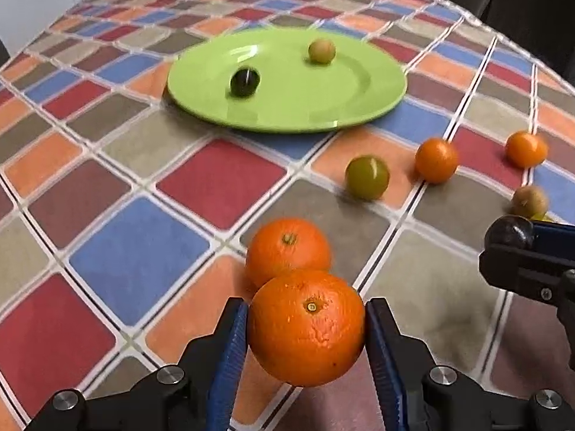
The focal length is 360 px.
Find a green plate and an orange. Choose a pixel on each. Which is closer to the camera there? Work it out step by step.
Green plate: at (298, 97), depth ~ 30.4 cm
Orange: at (304, 321), depth ~ 10.1 cm
Compare the depths: 10.1 < 30.4
Closer to the camera: orange
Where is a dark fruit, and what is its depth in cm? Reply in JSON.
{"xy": [511, 230], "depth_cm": 14.9}
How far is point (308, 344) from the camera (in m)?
0.098
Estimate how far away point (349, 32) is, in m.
0.449
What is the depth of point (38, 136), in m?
0.270
